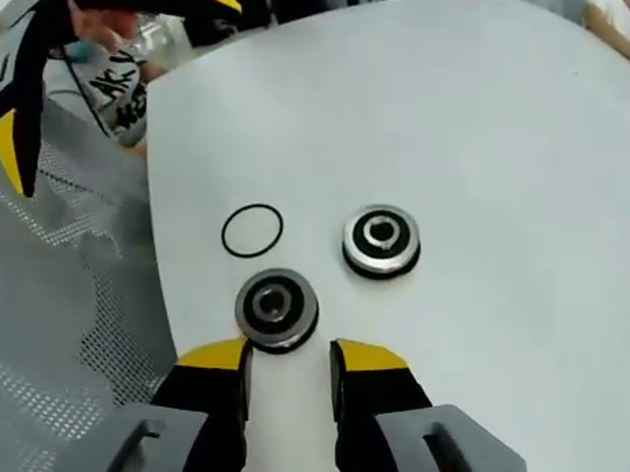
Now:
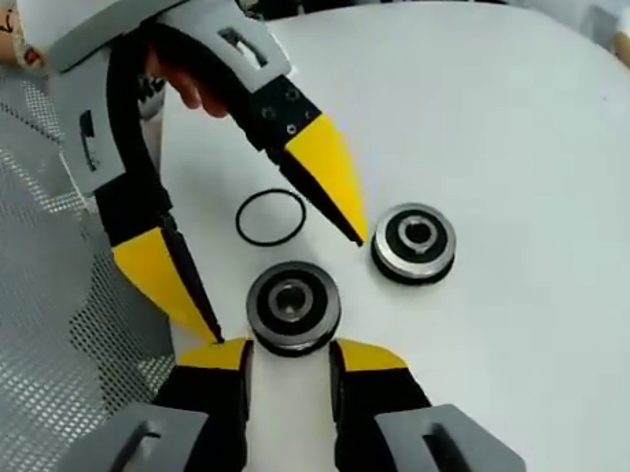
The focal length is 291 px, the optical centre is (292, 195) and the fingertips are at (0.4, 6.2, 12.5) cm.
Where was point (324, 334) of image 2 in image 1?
[306, 331]
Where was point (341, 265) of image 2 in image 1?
[315, 267]
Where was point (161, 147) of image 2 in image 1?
[147, 170]
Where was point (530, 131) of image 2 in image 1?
[496, 117]
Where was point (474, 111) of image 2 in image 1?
[439, 105]
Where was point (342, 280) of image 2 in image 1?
[317, 281]
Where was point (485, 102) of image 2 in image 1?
[450, 94]
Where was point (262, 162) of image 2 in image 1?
[241, 178]
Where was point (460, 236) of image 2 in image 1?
[424, 230]
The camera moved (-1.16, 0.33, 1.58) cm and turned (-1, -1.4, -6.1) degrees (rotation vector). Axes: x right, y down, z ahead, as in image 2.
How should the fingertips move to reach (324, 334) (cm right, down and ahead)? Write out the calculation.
In image 1: (306, 331)
Lens distortion: too large to triangulate
Depth ~ 11.0 cm
Right of the camera ~ 1.3 cm
Down from the camera ~ 5.7 cm
Offset = (right, down, depth) - fingertips = (1.3, 5.7, 11.0) - (0.4, 6.2, 12.5) = (0.9, -0.5, -1.5) cm
Between the fingers? yes
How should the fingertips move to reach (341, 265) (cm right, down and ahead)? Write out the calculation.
In image 1: (315, 267)
Lens distortion: small
Without the rotation = (315, 267) rotated by (1, 1.4, 6.1) degrees = (315, 264)
Disparity in x = 315 - 341 = -26 px
Pixels from centre = 315 - 292 = 23 px
Depth = (focal length * move right - pixels from centre * move ahead) / disparity = (291 * (-1.16) - 23 * 1.58) / (-26) = (-337.56 - 36.34) / (-26) = -373.9 / (-26) = 14.4 cm
Right of the camera = (x - centre x) * depth / focal length = (341 - 292) * 14.4 / 291 = 2.4 cm
Down from the camera = (y - centre y) * depth / focal length = (265 - 195) * 14.4 / 291 = 3.5 cm
Offset = (right, down, depth) - fingertips = (2.4, 3.5, 14.4) - (0.4, 6.2, 12.5) = (2.0, -2.7, 1.9) cm
Between the fingers? no
